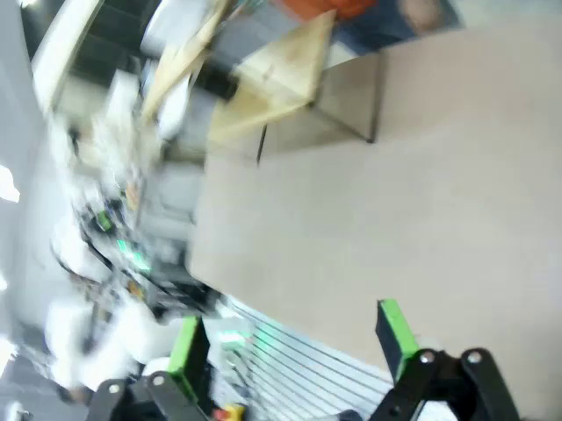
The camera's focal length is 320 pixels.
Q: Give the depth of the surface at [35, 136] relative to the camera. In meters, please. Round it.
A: about 3.97 meters
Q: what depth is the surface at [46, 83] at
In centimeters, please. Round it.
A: about 380 centimeters
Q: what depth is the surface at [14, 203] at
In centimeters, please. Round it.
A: about 365 centimeters
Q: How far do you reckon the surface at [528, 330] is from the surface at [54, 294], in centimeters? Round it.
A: about 666 centimeters
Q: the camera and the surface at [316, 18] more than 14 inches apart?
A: yes
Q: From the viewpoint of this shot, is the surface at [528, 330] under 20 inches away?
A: yes
